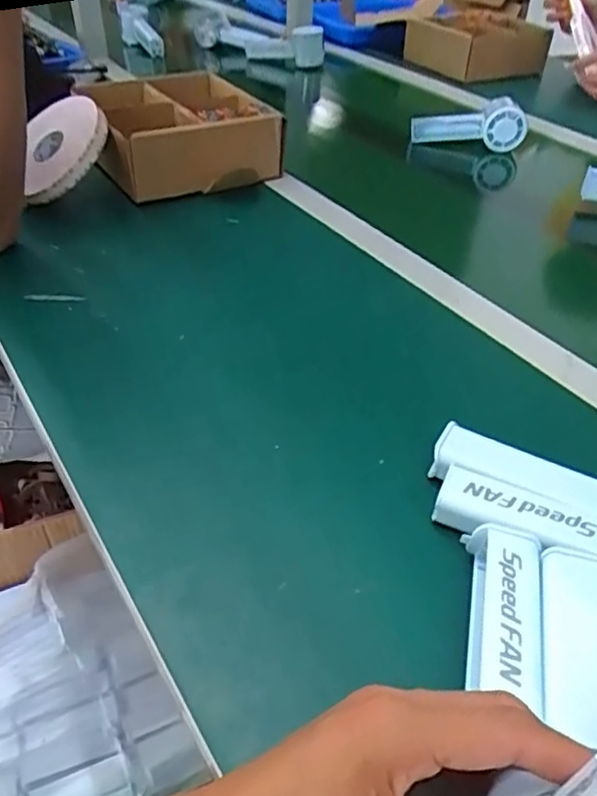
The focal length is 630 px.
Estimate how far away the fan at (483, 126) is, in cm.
88.6
